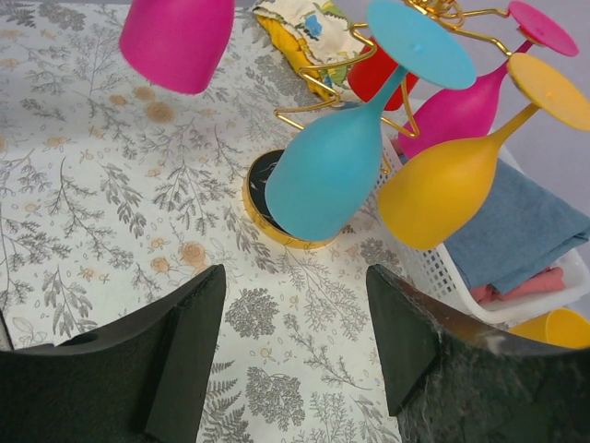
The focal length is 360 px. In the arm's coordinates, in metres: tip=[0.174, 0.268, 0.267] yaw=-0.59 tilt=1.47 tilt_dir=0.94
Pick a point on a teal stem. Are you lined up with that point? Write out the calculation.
Teal stem: pixel (378, 103)
Where the gripper would land if lowered vertically: (206, 382)
Offset right in the picture ≈ 0.057 m
Offset up in the picture ≈ 0.132 m
Picture right, in the arm's axes = (cos(yaw), sin(yaw)) = (cos(-0.59), sin(-0.59)) = (0.831, -0.556)
Picture up, in the arm's axes = (-sin(yaw), cos(yaw)) = (0.556, 0.831)
Move = offset right × picture right + offset up × picture up = 0.057 × (0.831, -0.556) + 0.132 × (0.556, 0.831) = (0.121, 0.078) m
Target = tip + move = (0.174, 0.268) + (0.121, 0.078) = (0.295, 0.346) m
Distance to move = √(0.121² + 0.078²) = 0.144 m
Lined up (within 0.02 m)? 0.144 ≥ 0.02, so no
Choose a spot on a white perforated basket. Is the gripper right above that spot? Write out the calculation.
White perforated basket: pixel (433, 271)
Where the gripper would land if lowered vertically: (206, 382)
Offset right in the picture ≈ 0.253 m
Offset up in the picture ≈ 0.134 m
Picture right, in the arm's axes = (cos(yaw), sin(yaw)) = (cos(-0.59), sin(-0.59)) = (0.831, -0.556)
Picture up, in the arm's axes = (-sin(yaw), cos(yaw)) = (0.556, 0.831)
Move = offset right × picture right + offset up × picture up = 0.253 × (0.831, -0.556) + 0.134 × (0.556, 0.831) = (0.285, -0.029) m
Target = tip + move = (0.174, 0.268) + (0.285, -0.029) = (0.459, 0.239) m
Distance to move = √(0.285² + (-0.029)²) = 0.286 m
Lined up (within 0.02 m)? 0.286 ≥ 0.02, so no
